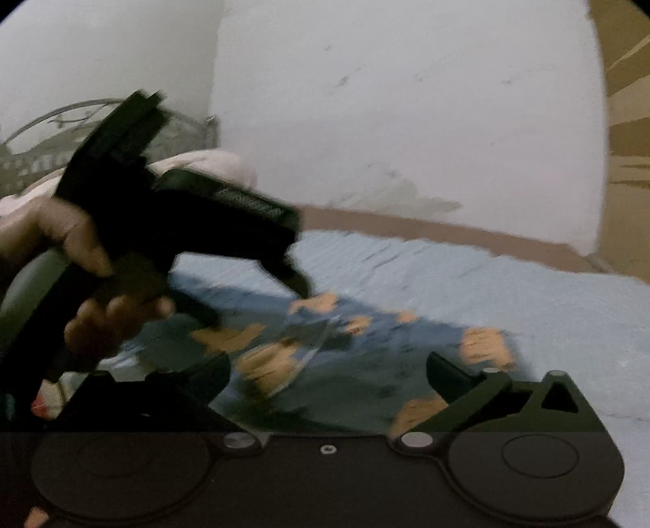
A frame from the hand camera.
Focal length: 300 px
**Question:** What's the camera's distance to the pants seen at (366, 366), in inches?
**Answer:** 9.3

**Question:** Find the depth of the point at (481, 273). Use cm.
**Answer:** 46.2

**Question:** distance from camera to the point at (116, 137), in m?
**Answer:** 0.119

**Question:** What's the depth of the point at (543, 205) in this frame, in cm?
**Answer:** 110.9

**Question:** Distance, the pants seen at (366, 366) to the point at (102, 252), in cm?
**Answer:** 20.3

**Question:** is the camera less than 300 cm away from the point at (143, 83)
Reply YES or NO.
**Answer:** YES

